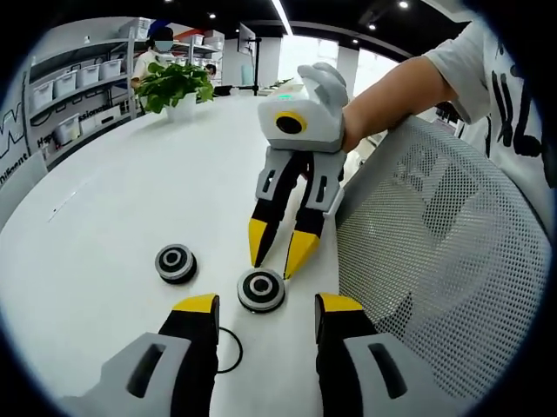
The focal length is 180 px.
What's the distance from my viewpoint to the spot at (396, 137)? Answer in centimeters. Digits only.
21.6
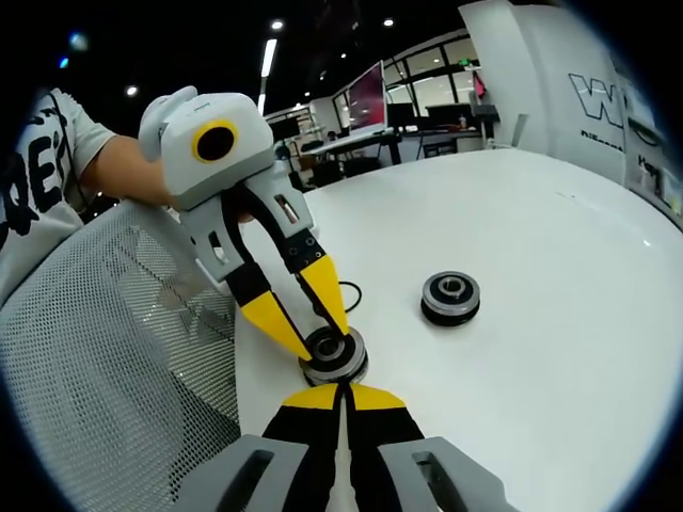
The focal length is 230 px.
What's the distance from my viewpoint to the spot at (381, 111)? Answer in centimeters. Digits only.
54.5
